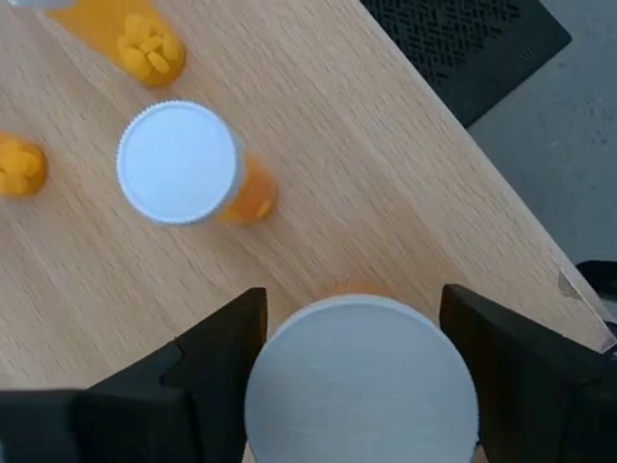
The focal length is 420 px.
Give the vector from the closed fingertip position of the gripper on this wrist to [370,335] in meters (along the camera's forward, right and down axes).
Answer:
(-0.031, -0.001, 0.001)

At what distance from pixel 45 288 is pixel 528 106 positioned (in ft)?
3.789

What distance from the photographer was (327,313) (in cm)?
7.9

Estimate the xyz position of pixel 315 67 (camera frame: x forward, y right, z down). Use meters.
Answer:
(0.149, 0.003, -0.058)

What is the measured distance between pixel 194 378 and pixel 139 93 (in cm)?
12.7

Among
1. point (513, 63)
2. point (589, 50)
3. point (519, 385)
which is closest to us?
point (519, 385)

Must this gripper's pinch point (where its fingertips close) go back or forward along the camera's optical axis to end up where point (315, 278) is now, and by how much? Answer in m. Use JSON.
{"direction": "forward", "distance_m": 0.039}

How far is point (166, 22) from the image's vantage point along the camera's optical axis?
14.8 cm

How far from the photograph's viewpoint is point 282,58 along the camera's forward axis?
150mm

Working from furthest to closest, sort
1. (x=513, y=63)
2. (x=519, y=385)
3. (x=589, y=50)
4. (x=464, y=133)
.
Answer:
(x=589, y=50), (x=513, y=63), (x=464, y=133), (x=519, y=385)

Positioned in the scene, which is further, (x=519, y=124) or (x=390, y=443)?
(x=519, y=124)

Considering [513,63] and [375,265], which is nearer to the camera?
[375,265]

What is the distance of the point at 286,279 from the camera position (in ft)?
0.489

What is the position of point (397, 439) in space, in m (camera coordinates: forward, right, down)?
(0.077, 0.017, 0.039)

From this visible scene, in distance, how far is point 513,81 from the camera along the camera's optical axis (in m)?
0.538

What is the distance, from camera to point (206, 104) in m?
0.152

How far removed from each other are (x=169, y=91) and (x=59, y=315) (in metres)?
0.093

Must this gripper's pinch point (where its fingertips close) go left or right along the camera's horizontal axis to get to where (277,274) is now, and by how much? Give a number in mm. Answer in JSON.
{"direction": "left", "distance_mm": 24}

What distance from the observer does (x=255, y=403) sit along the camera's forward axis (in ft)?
0.262

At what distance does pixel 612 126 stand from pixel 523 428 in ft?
4.038

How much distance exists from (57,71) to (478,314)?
168mm

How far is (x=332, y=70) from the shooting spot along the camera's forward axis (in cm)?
14.8

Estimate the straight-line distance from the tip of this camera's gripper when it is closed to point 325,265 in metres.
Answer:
0.040

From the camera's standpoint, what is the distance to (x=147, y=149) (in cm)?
9.0

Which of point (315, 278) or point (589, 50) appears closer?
point (315, 278)

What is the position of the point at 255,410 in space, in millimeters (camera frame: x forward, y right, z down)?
(80, -10, 34)
